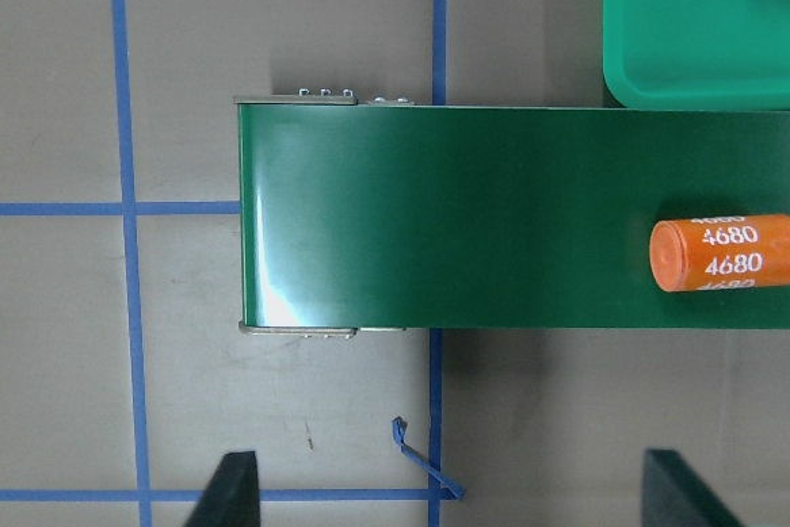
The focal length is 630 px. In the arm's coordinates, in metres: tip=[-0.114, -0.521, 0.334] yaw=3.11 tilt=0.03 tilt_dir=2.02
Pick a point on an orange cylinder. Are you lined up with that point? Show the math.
Orange cylinder: at (731, 252)
Spot straight below the gripper: (418, 265)
Gap right in the image ~ 0.189 m
Gap up in the image ~ 0.014 m
Image right, in the arm's axes = (cos(yaw), sin(yaw)) = (cos(3.11), sin(3.11)) = (-1.000, 0.032)
Image up, in the arm's axes = (-sin(yaw), cos(yaw)) = (-0.032, -1.000)
Move = gap right * image right + gap up * image up = 0.189 * (-1.000, 0.032) + 0.014 * (-0.032, -1.000) = (-0.189, -0.008) m
Target = tip + move = (-0.114, -0.521) + (-0.189, -0.008) = (-0.303, -0.529) m
Distance to move = sqrt((-0.189)**2 + (-0.008)**2) = 0.189 m
Lined up (within 0.02 m)? 0.189 >= 0.02, so no
